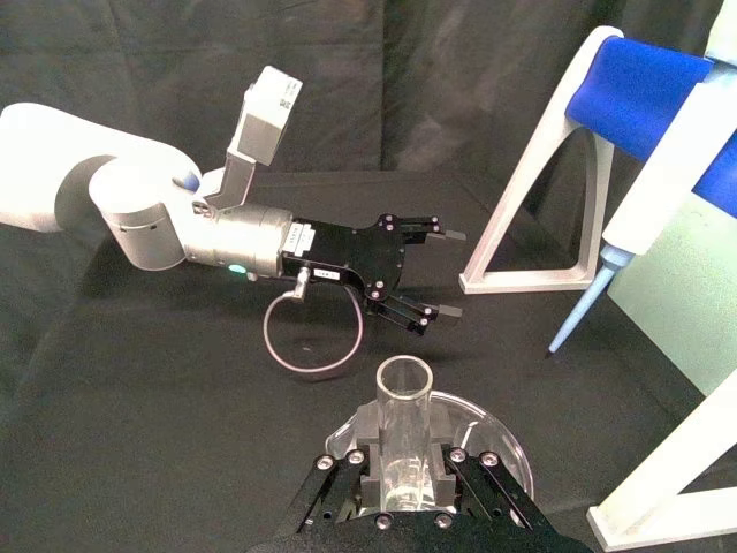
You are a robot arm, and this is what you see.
Q1. Need the closer of the point at column 560, row 463 and the point at column 616, row 298 to the camera.
A1. Closer: the point at column 560, row 463

Q2. in the picture how much farther away the point at column 445, row 369 is than the point at column 299, row 437
(in cm)
A2. 7.0 cm, approximately.

Q3. How far into the scene is the point at column 130, row 411, counting from the camera? (in cm)
A3. I'd estimate 37.2 cm.

Q4. Find the distance between the point at column 637, row 453 and the camera. (in cm)
A4. Estimated at 37.2 cm.

Q5. What's the distance from my viewpoint to the point at column 545, row 498? (in cm)
A5. Close to 33.8 cm.

Q6. Estimate, in the real 3D scene, the distance from the point at column 637, row 453 to the point at column 130, row 411. (in cm)
A6. 42.0 cm

Q7. How far is it from the point at column 560, row 463 over to the point at column 299, row 437? (in cm)
A7. Close to 20.9 cm.

